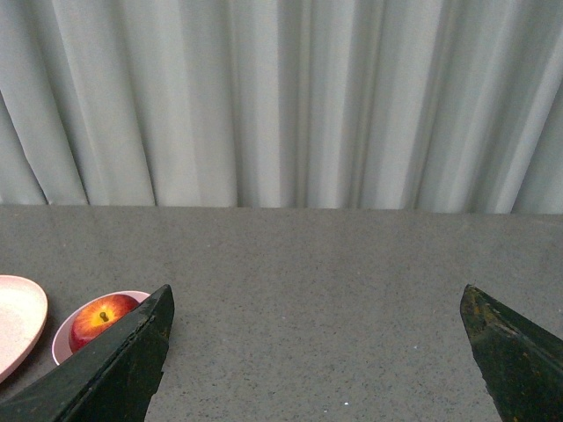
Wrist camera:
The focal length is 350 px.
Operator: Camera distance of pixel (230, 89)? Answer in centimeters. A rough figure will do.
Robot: 64 cm
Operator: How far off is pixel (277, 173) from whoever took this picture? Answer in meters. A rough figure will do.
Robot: 0.71 m
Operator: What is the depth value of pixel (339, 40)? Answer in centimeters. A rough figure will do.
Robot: 59 cm
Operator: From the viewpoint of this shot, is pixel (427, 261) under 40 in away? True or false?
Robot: true
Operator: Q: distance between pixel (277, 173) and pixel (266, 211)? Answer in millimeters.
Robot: 82 mm
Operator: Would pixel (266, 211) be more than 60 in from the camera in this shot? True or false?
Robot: false
